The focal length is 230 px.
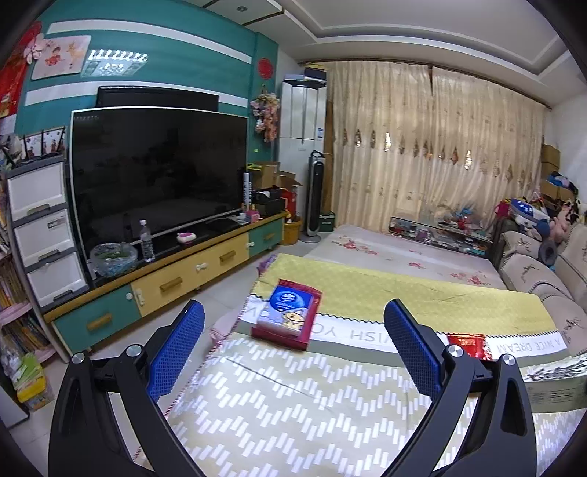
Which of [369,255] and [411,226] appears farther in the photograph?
[411,226]

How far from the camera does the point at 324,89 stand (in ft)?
7.176

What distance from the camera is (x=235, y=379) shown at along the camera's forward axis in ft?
0.623

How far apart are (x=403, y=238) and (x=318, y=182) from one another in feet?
3.741

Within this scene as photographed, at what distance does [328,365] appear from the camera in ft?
0.723

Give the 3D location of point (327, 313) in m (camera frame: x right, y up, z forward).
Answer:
(0.051, -0.099, 0.305)

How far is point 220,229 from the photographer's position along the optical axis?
5.410ft

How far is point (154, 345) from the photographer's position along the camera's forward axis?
7.0cm

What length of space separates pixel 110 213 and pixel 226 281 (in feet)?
3.273

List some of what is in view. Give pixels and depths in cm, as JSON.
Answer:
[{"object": "large dark TV", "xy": [156, 172], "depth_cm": 128.9}, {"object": "low cabinet", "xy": [172, 279], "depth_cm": 127.2}, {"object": "tall white air conditioner", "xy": [303, 109], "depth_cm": 227.4}, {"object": "floor", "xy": [219, 292], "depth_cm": 152.7}, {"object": "teal wall", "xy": [155, 78], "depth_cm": 110.1}]

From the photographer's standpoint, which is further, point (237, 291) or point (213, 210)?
point (213, 210)

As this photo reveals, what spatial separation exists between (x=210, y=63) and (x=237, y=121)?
662mm

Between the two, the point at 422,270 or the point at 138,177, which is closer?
the point at 138,177

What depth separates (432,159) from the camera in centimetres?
223.2

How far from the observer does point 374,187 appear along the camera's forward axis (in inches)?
105.39

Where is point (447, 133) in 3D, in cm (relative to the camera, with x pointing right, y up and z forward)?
(188.1, 131.1, 199.2)

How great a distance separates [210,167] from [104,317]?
4.466 feet

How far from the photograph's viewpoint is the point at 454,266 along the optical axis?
5.382ft
